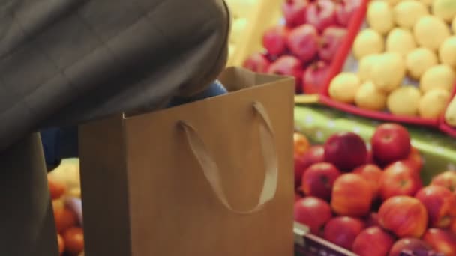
What distance separates the paper bag handle at [214, 169] from the camera (meters)? Reply in plain English.
About 1.13m.

is the yellow lemon at [404, 101] thinner than 0.052m across
Answer yes or no.
No

If you measured straight from the paper bag handle at [214, 169] to the yellow lemon at [404, 101] with a ruler, what would you get (meters)? Reply in plain English.
Somewhere around 0.68m.

Would the paper bag handle at [214, 169] make it through a 0.3m-wide passage? Answer yes or no.
Yes

